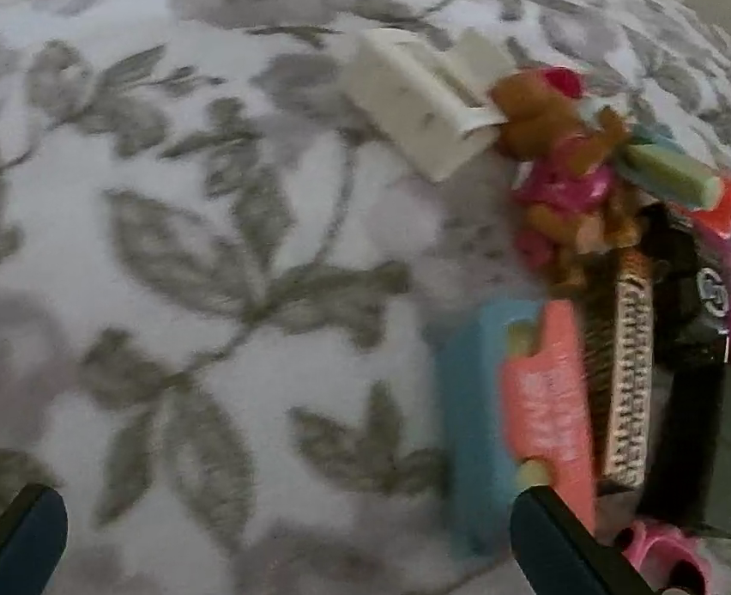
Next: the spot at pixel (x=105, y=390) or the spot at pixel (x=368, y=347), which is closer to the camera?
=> the spot at pixel (x=105, y=390)
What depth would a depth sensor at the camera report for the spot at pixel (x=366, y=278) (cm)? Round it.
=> 16 cm
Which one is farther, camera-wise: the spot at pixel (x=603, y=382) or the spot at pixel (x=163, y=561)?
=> the spot at pixel (x=603, y=382)
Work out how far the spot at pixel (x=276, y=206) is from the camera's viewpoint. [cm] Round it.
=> 16 cm
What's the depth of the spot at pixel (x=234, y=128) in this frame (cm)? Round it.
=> 17 cm
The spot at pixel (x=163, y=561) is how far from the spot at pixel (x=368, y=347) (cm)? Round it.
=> 8 cm
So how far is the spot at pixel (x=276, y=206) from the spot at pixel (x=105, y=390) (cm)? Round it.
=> 8 cm
